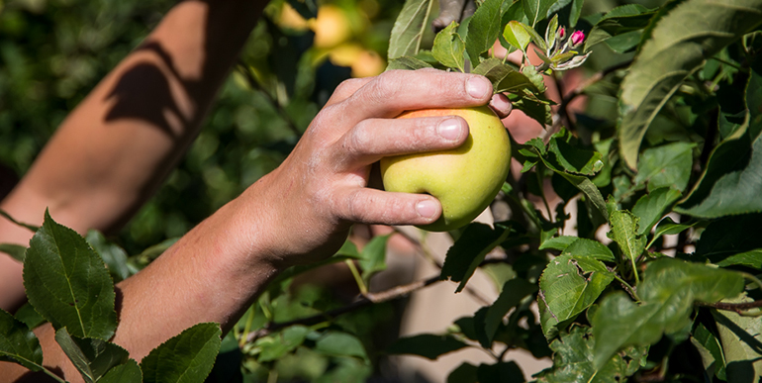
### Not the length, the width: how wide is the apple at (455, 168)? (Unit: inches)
Around 2.8 inches.

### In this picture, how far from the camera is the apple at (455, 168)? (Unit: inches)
Around 14.6 inches.

